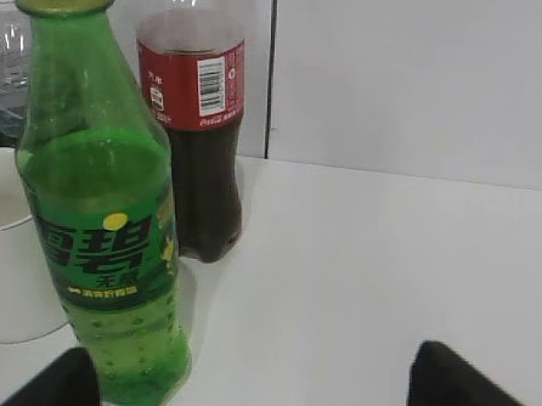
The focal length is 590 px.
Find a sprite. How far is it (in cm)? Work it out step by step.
Position in the image: (109, 242)
Opposite edges: (32, 212), (172, 199)
Size in the image = sqrt((172 - 32)^2 + (212 - 199)^2) = 141 px
Real size ≈ 5.5 cm
Depth = focal length * real size / size in the image = 590 * 5.5 / 141 = 23.0 cm
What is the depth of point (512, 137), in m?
0.465
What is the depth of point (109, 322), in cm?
27.1
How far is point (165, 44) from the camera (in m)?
0.317
